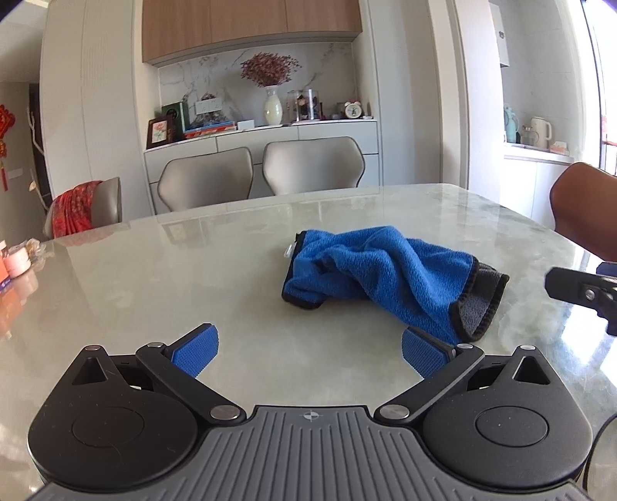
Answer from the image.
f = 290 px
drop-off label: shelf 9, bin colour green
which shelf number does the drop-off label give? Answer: the label says shelf 9.
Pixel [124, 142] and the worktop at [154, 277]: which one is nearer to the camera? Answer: worktop at [154, 277]
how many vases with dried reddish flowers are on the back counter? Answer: just one
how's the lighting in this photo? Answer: it's bright, with light reflecting off the shiny tabletop.
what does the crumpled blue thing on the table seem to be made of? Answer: soft fabric
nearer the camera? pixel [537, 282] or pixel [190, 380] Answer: pixel [190, 380]
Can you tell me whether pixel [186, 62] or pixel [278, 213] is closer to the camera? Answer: pixel [278, 213]
